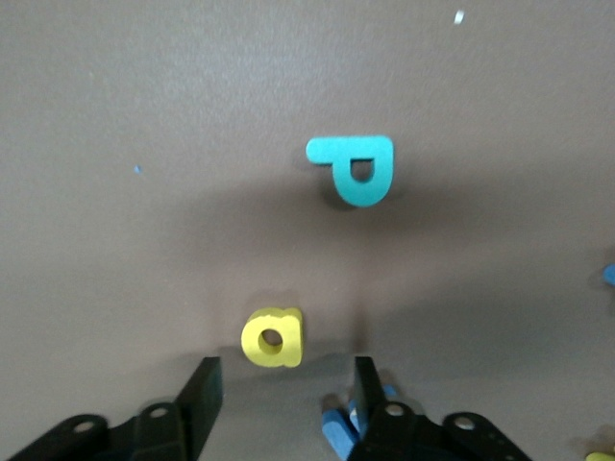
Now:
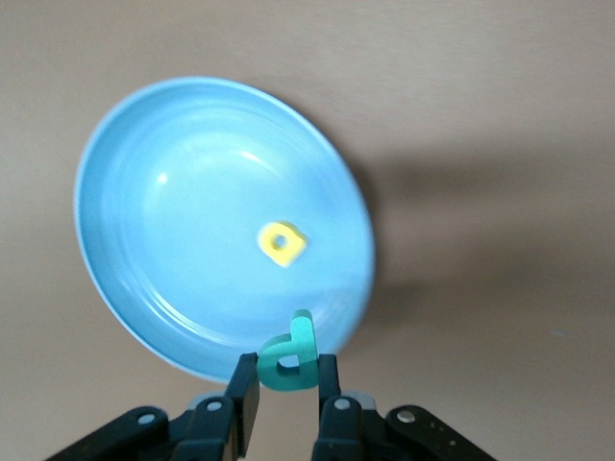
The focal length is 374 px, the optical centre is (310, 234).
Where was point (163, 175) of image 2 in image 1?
out of view
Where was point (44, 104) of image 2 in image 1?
out of view
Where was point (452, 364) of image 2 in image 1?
[3, 247]
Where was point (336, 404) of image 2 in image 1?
on the gripper
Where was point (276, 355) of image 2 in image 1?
moved
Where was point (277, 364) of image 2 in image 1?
moved
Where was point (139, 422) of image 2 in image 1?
on the gripper
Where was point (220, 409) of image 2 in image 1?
on the gripper
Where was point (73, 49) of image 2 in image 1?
out of view
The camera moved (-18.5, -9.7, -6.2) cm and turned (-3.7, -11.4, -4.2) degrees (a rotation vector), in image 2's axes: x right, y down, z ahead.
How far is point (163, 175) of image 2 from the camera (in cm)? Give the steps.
Match in image 1: out of view, so can't triangulate
Estimated depth ≈ 23.9 cm
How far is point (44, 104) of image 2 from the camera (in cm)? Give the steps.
Match in image 1: out of view, so can't triangulate
Estimated depth ≈ 25.6 cm
